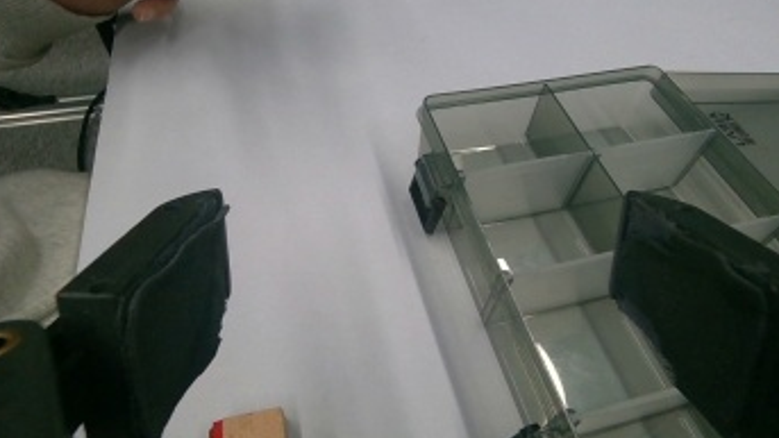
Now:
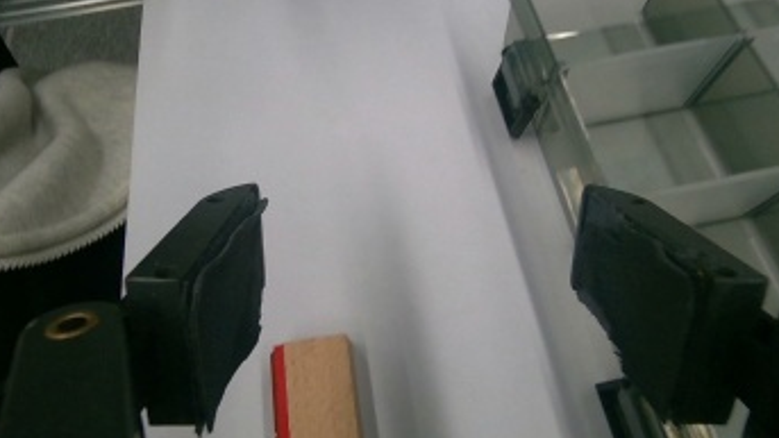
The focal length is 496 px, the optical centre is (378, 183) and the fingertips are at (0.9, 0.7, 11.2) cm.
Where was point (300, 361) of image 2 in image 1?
[238, 435]
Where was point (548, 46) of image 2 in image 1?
[449, 158]
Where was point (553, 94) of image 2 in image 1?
[455, 196]
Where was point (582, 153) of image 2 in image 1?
[480, 243]
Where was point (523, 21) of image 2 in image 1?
[430, 139]
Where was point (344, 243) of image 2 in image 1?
[280, 326]
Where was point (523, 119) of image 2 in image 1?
[434, 217]
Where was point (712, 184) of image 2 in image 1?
[579, 262]
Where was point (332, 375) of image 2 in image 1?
out of view
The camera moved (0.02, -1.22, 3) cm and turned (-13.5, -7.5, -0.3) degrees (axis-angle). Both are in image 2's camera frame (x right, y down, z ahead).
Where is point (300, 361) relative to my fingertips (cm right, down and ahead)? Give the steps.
In image 1: (238, 435)
Lens distortion: small
Without the rotation = (238, 435) rotated by (13.5, 7.5, 0.3) degrees = (314, 296)
Shift in y = 296 − 361 = -65 px
Pixels from centre = 296 − 183 = 113 px
Depth = (focal length × move down − pixels from centre × move ahead) ÷ shift = (496 × (-1.22) − 113 × 3) ÷ (-65) = (-605.12 − 339) ÷ (-65) = -944.12 ÷ (-65) = 14.5 cm
Right of the camera = (x − centre x) × depth ÷ focal length = (300 − 378) × 14.5 ÷ 496 = -2.3 cm
Down from the camera = (y − centre y) × depth ÷ focal length = (361 − 183) × 14.5 ÷ 496 = 5.2 cm
Offset = (right, down, depth) − fingertips = (-2.3, 5.2, 14.5) − (0.9, 0.7, 11.2) = (-3.2, 4.5, 3.3) cm
Between the fingers? no
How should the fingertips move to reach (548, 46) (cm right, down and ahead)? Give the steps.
In image 1: (449, 158)
Lens distortion: small
Without the rotation = (449, 158) rotated by (13.5, 7.5, 0.3) degrees = (522, 35)
Shift in x = 522 − 548 = -26 px
Pixels from centre = 522 − 378 = 144 px
Depth = (focal length × move right − pixels from centre × move ahead) ÷ shift = (496 × 0.02 − 144 × 3) ÷ (-26) = (9.92 − 432) ÷ (-26) = -422.08 ÷ (-26) = 16.2 cm
Right of the camera = (x − centre x) × depth ÷ focal length = (548 − 378) × 16.2 ÷ 496 = 5.6 cm
Down from the camera = (y − centre y) × depth ÷ focal length = (46 − 183) × 16.2 ÷ 496 = -4.5 cm
Offset = (right, down, depth) − fingertips = (5.6, -4.5, 16.2) − (0.9, 0.7, 11.2) = (4.7, -5.2, 5.0) cm
Between the fingers? no
